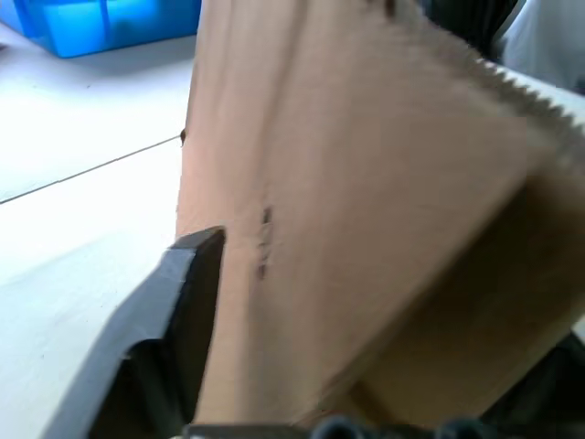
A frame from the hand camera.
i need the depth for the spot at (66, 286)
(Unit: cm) I'd estimate 16.1 cm.
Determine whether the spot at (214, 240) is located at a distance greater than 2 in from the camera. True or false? True.
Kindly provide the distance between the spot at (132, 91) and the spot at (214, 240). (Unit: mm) I'd say 260 mm.
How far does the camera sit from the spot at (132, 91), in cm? Roughly 29.9 cm from the viewpoint.
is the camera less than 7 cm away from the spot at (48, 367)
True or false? False.
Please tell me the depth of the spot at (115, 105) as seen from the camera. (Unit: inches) 11.0 in or so.
